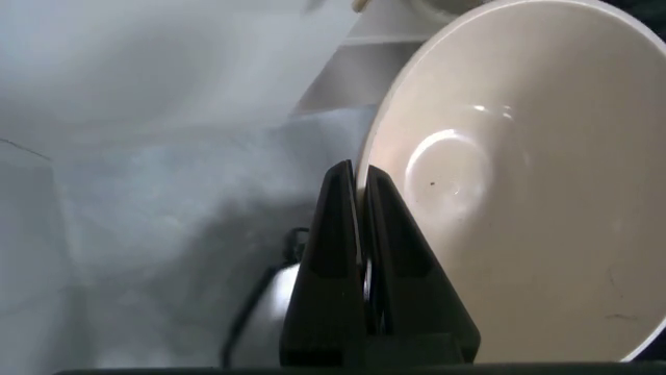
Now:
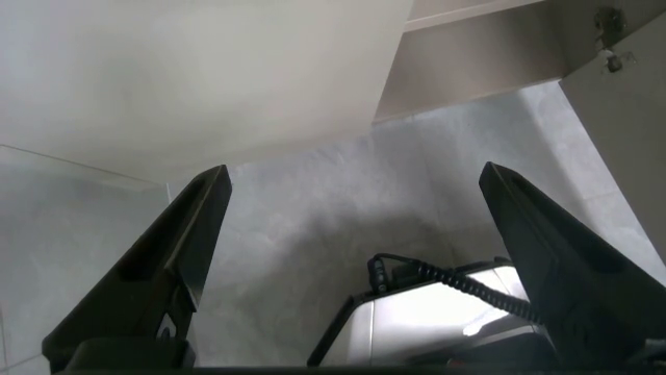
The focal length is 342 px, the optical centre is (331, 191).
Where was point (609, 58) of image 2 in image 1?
hidden
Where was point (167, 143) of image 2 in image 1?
[100, 118]
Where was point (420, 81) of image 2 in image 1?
[328, 86]
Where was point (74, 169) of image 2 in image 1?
out of view
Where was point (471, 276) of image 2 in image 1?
hidden
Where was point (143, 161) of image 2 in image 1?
[60, 135]
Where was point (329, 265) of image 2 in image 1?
[239, 246]
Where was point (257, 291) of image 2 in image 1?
[165, 274]
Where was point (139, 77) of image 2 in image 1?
[119, 55]
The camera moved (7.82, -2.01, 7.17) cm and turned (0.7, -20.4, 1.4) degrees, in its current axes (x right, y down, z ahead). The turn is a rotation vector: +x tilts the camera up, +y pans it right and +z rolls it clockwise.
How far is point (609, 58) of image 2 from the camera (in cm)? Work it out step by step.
In image 1: hidden, so can't triangulate
Depth ≈ 50.6 cm
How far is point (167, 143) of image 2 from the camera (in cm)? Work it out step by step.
In image 1: (100, 118)
Lens distortion: small
Without the rotation = (100, 118) rotated by (-0.7, 20.4, -1.4) degrees = (247, 136)
Disparity in x = 247 - 167 = 80 px
Pixels from centre = 247 - 331 = -84 px
Depth = (focal length · move right - pixels from centre · move ahead) / disparity = (342 · 7.82 - (-84) · 7.17) / 80 = (2674.44 - (-602.28)) / 80 = 3276.72 / 80 = 41.0 cm
